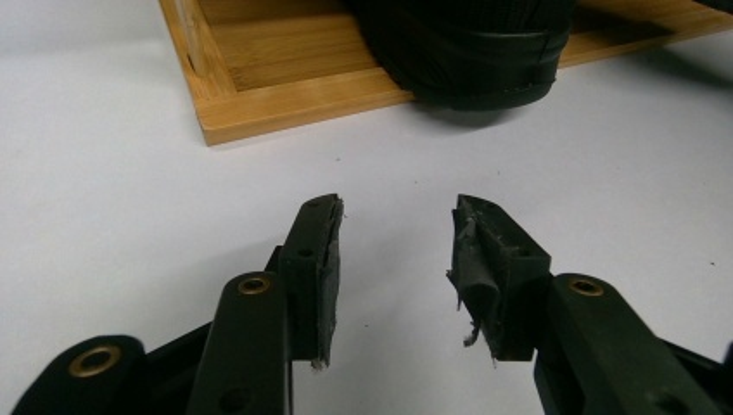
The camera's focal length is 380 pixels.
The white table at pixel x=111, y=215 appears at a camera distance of 144 millimetres.
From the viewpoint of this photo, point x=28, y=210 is 140 millimetres away.
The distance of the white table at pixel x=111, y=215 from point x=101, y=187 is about 15 millimetres.
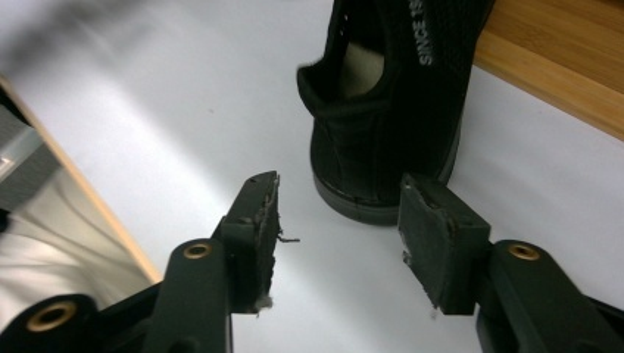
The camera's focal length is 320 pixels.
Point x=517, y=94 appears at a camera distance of 208 millimetres.
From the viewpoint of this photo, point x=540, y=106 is 203 millimetres away.
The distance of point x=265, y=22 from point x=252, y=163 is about 125 millimetres.
